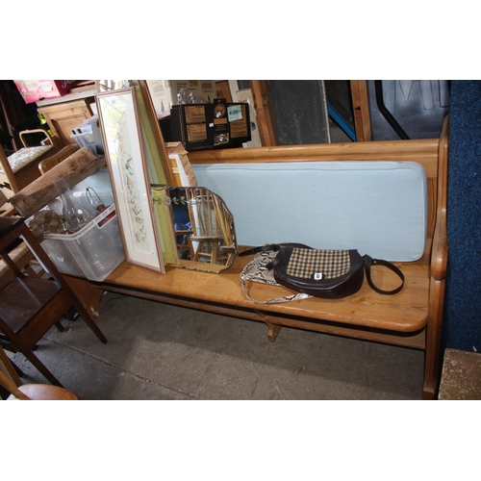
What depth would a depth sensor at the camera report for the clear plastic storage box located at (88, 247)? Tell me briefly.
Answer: Depth: 1.72 meters.
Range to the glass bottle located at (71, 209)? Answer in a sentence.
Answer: The depth is 1.75 meters.
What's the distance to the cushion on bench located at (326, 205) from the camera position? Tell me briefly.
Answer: Somewhere near 1.50 meters.
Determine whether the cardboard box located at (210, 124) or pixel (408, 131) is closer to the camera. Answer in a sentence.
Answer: Pretty sure it's the cardboard box located at (210, 124).
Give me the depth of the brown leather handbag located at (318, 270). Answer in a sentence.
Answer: It's 1.44 meters away.
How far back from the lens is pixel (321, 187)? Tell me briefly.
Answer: Somewhere near 1.47 meters.
